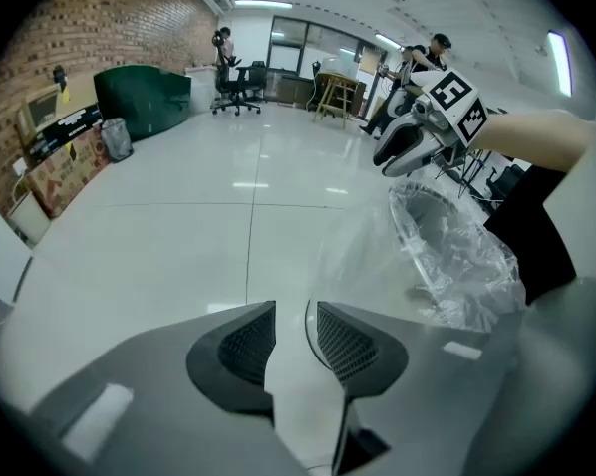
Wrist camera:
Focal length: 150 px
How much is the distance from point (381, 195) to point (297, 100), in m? 3.531 meters
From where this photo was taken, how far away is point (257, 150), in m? 0.829 meters
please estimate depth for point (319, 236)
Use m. 0.489 meters
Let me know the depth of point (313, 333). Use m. 0.307 meters
